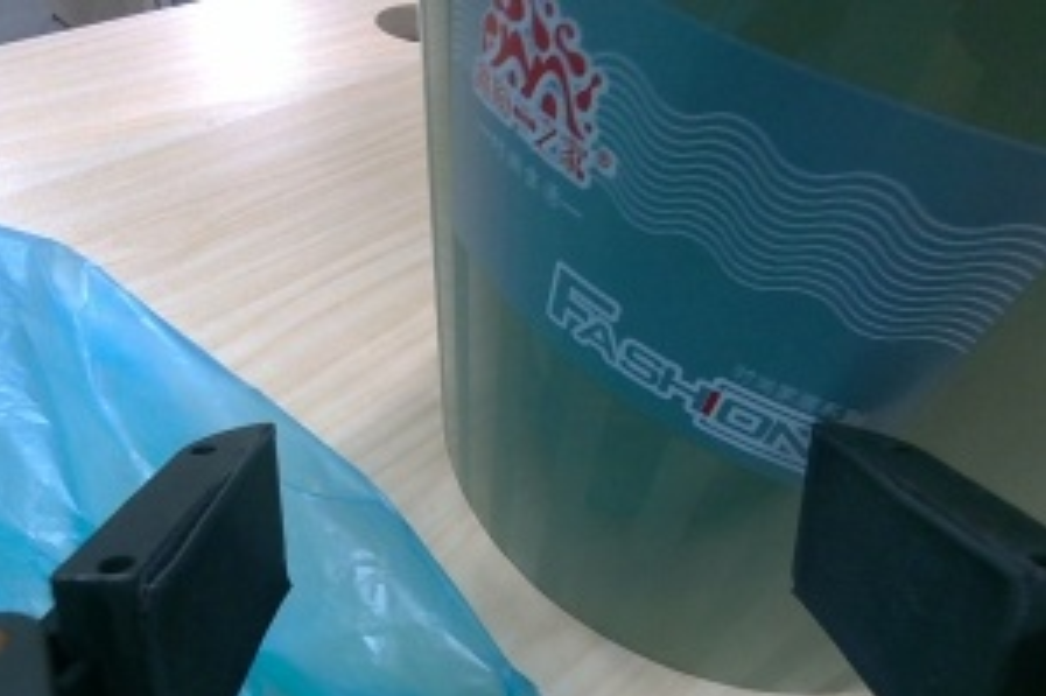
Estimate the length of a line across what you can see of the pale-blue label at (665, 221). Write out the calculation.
Actual size ≈ 7.0 cm
Edges: (456, 145), (982, 337)
Size in pixels = √((982 - 456)² + (337 - 145)²) = 560 px
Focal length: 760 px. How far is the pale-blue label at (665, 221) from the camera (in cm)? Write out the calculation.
Distance from the camera = focal length × actual size / size in pixels = 760 × 7.0 / 560 = 9.5 cm
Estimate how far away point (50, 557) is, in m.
0.128
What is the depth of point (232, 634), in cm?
8.4
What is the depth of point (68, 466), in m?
0.136
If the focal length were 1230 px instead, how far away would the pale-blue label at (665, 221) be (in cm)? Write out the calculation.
Distance from the camera = focal length × actual size / size in pixels = 1230 × 7.0 / 560 = 15.4 cm
